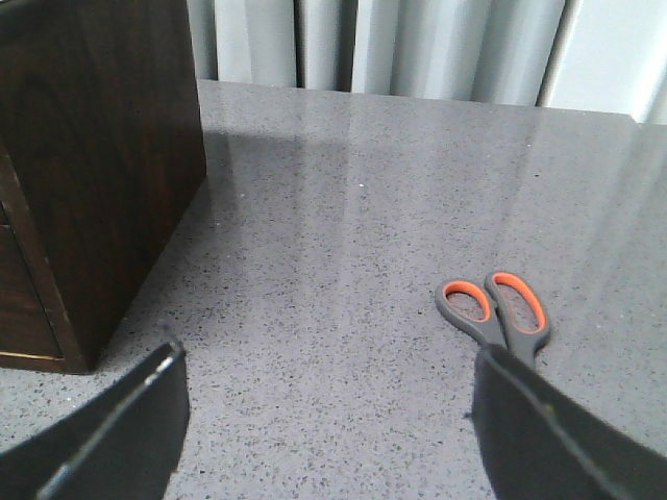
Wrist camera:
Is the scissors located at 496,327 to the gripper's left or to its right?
right
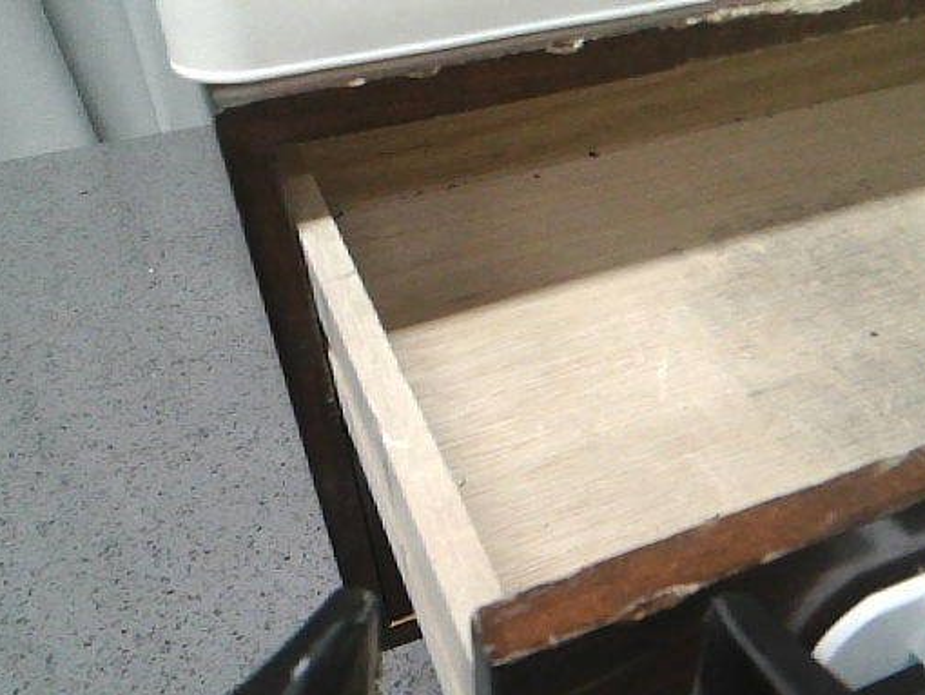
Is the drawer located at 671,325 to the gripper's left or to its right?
right
